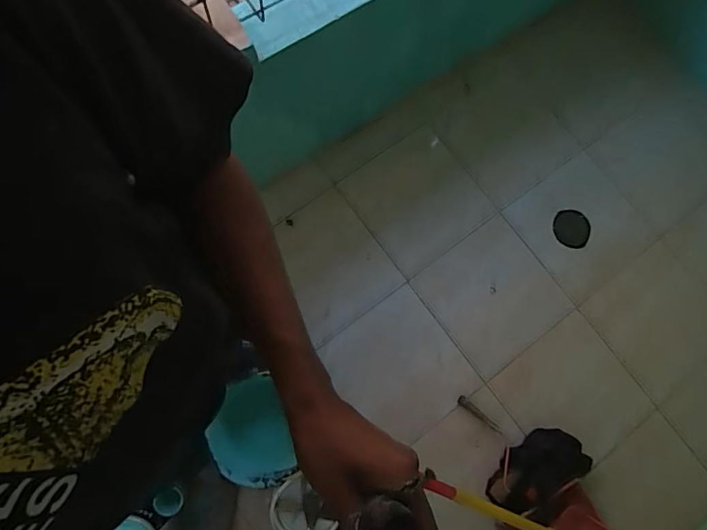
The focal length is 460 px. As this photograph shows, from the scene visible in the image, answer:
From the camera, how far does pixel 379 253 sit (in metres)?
1.494

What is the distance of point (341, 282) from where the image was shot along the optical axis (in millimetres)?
1488

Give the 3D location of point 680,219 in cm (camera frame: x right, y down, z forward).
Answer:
(110.9, -15.6, 156.3)

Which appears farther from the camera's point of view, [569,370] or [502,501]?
[569,370]

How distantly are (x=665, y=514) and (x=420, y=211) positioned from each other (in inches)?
43.49

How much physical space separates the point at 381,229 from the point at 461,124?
1.644 ft

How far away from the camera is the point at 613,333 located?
1504 millimetres

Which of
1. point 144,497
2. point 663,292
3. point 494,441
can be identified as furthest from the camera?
point 663,292

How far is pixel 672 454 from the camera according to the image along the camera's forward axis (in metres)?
1.370

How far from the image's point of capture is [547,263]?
153.8 cm

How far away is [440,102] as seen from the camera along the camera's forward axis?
164.2 centimetres

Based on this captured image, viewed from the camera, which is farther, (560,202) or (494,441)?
(560,202)

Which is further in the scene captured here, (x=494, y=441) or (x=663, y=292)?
(x=663, y=292)

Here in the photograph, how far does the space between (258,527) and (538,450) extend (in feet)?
2.719

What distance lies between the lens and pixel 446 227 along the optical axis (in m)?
1.531

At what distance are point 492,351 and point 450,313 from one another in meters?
0.176

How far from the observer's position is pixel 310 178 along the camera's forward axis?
4.857 ft

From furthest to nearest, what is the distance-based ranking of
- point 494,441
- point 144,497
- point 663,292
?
point 663,292 > point 494,441 > point 144,497

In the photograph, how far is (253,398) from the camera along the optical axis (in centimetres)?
120.9

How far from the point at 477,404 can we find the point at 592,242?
67.6cm

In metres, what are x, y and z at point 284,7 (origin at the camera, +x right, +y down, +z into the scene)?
(-0.136, -0.509, 0.909)

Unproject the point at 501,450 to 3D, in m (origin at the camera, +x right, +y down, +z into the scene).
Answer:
(0.444, 0.557, 1.380)

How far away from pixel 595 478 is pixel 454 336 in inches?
22.39
